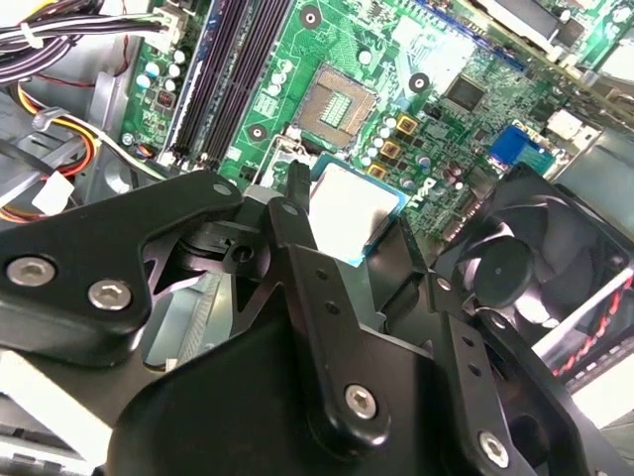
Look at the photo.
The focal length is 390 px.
**Question:** Depth reading at the spot at pixel [572, 432] in mm? Leave out the unit.
**Answer:** 85

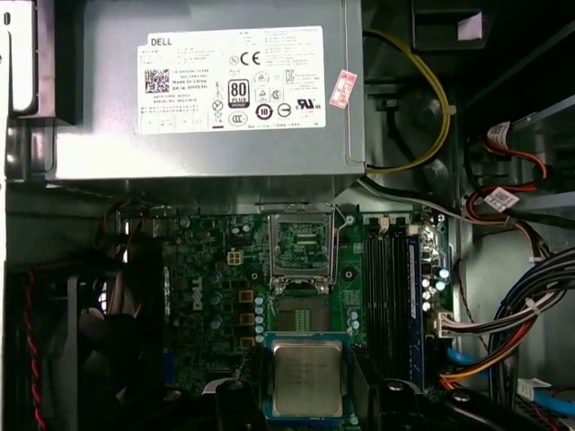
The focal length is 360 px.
**Question:** Depth reading at the large grey power supply at [207, 136] in mm? Leave out the unit.
**Answer:** 146

